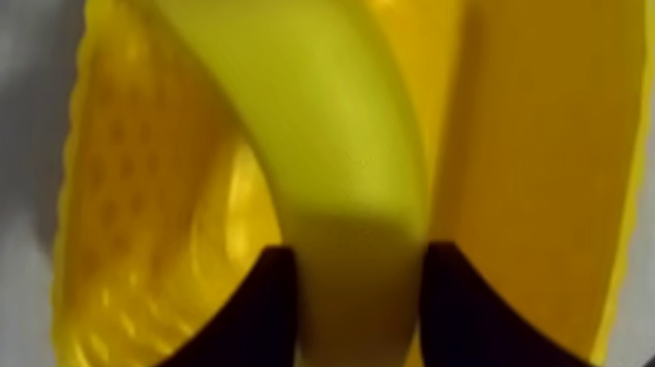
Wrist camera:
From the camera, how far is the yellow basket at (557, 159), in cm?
24.7 cm.
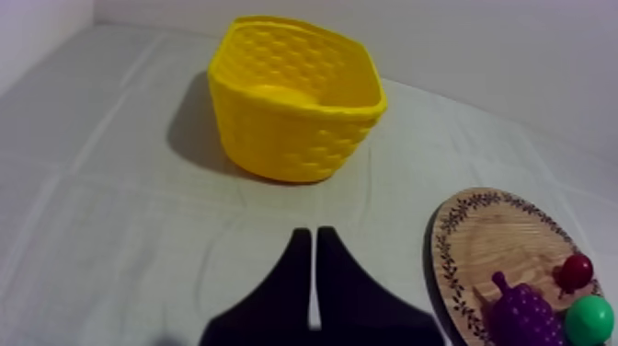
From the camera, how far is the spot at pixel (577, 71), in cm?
62.9 cm.
